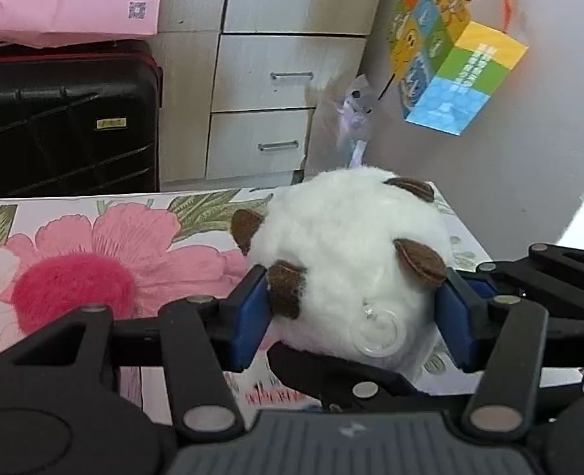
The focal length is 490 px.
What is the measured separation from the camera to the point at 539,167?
2.064ft

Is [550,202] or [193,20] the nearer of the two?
[550,202]

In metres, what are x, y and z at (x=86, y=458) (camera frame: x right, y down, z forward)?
(-0.028, 0.030, 0.057)

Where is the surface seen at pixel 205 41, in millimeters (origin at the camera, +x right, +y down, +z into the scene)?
(-179, -379, 901)

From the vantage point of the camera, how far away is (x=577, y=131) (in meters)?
0.56

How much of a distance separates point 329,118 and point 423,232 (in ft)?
3.17

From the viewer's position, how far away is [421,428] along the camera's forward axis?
0.203 feet

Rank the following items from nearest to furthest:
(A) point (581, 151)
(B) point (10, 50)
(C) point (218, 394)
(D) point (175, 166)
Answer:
(C) point (218, 394) < (A) point (581, 151) < (B) point (10, 50) < (D) point (175, 166)

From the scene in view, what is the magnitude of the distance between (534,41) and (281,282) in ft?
2.12

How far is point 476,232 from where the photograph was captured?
2.569ft

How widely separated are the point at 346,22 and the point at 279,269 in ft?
3.19

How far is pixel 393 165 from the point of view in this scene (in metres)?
1.02

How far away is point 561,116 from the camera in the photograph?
1.901ft

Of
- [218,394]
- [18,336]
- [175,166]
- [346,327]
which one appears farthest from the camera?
[175,166]

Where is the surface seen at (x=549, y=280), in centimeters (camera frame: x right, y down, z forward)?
(9.4, 1.8, 16.2)

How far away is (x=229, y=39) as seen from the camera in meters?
0.92

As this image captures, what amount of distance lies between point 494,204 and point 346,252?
666 millimetres

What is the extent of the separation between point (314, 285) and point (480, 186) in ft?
2.27

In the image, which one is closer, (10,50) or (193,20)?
(10,50)

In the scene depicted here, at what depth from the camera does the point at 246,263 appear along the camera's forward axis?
301 millimetres

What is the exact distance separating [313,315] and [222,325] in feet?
0.12

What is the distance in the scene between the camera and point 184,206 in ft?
1.06

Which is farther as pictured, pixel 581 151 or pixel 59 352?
pixel 581 151
